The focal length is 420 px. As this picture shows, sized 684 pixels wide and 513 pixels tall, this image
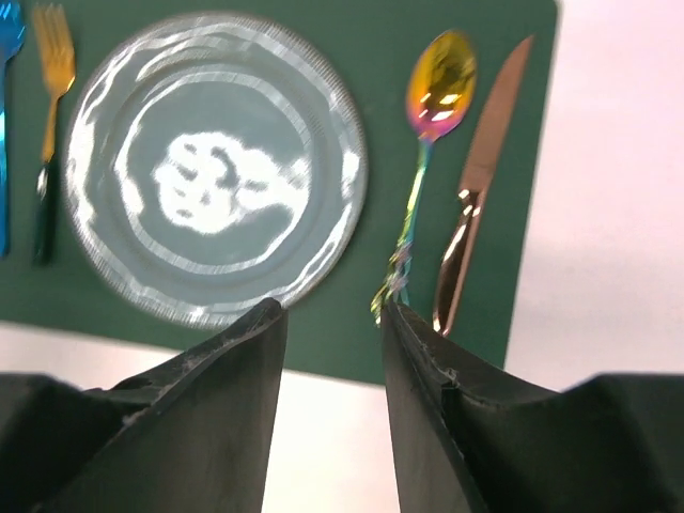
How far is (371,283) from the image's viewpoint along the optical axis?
31.2cm

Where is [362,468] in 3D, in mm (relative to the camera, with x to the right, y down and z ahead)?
(18, 166, 322)

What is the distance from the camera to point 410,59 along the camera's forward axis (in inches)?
11.82

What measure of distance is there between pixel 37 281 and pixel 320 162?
24.7cm

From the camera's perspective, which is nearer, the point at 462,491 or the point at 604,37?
the point at 462,491

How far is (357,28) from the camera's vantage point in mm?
302

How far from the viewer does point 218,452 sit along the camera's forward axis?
0.067 meters

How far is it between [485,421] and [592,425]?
0.017 meters

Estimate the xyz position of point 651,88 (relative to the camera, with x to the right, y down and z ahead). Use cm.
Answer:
(21.7, -11.5, 28.9)

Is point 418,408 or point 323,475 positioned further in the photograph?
point 323,475

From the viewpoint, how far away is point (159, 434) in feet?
0.158

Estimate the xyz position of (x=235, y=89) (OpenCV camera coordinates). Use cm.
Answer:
(-7.5, -11.9, 30.3)

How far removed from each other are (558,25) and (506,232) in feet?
0.490

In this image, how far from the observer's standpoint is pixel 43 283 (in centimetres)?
33.3

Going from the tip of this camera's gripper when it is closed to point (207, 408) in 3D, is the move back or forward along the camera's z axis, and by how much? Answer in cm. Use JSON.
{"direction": "back", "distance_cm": 8.9}

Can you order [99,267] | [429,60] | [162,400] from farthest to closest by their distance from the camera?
[99,267] > [429,60] > [162,400]

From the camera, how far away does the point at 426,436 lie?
8.0 centimetres

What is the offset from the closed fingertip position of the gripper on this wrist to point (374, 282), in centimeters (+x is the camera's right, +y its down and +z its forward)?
(2.9, 0.3, 16.2)

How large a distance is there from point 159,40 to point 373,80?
6.08 inches

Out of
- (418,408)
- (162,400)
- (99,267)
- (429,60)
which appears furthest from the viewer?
(99,267)

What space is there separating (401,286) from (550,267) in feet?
0.356

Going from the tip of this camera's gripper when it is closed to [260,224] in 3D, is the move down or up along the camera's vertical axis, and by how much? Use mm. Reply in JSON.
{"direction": "up", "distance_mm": 39}

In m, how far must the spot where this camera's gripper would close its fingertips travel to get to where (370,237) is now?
0.165

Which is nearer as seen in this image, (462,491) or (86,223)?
(462,491)

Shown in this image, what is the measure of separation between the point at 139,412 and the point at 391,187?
0.277m

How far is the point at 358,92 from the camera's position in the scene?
0.304m

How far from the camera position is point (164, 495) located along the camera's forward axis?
5.4 cm
